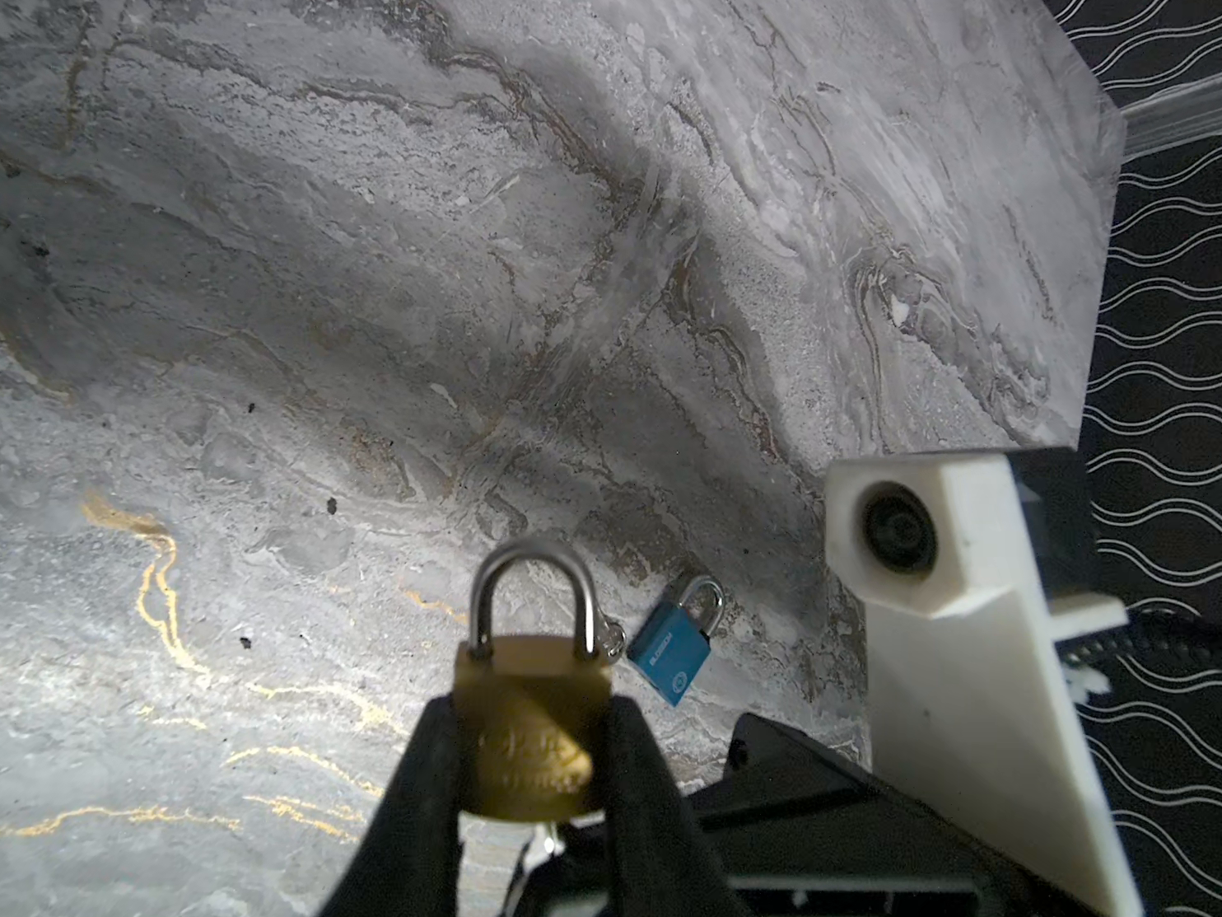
Find the true width of the smaller blue padlock at (x=670, y=648).
=> 37 millimeters
Need the smaller blue padlock at (x=670, y=648)'s length.
=> 64 millimeters
What's farther from the viewpoint: the brass padlock at (x=530, y=702) or the smaller blue padlock at (x=670, y=648)?
=> the smaller blue padlock
